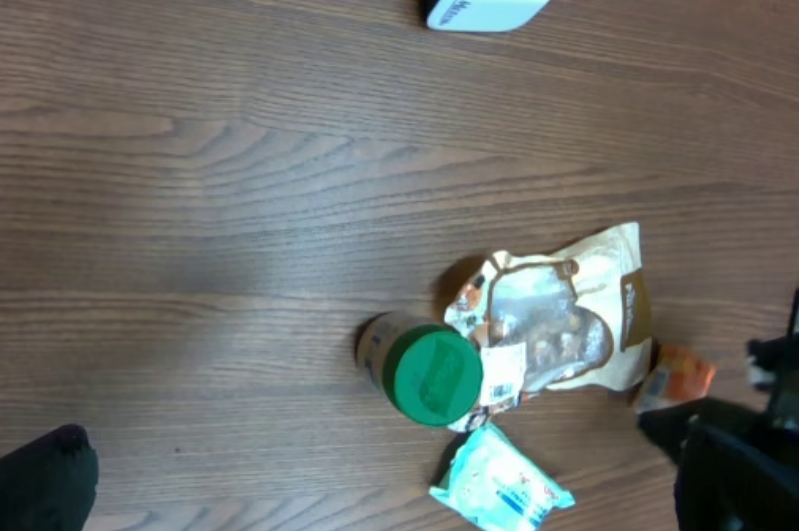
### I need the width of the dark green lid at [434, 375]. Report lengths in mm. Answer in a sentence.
My estimate is 66 mm.

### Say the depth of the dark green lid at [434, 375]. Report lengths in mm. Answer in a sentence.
It's 338 mm away.

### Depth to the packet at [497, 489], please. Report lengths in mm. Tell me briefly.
Maybe 435 mm.

